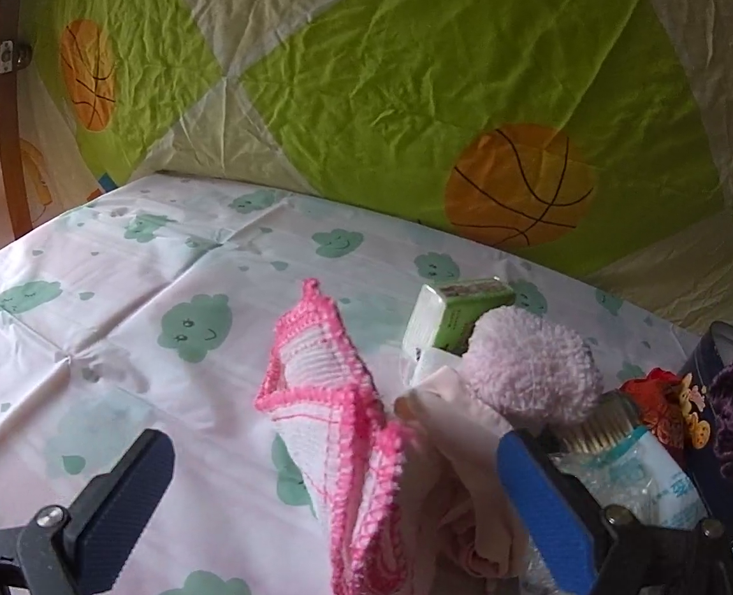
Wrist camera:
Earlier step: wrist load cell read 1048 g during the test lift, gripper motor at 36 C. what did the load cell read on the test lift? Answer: 1048 g
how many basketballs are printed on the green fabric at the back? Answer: two
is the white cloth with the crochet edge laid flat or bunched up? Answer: bunched up
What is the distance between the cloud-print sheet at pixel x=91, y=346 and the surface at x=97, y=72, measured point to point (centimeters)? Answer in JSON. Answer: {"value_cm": 41.5}
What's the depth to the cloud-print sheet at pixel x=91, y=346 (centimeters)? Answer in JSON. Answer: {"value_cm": 19.2}
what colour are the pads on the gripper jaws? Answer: blue
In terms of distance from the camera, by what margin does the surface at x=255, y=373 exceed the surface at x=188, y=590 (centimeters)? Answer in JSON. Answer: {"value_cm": 10.5}
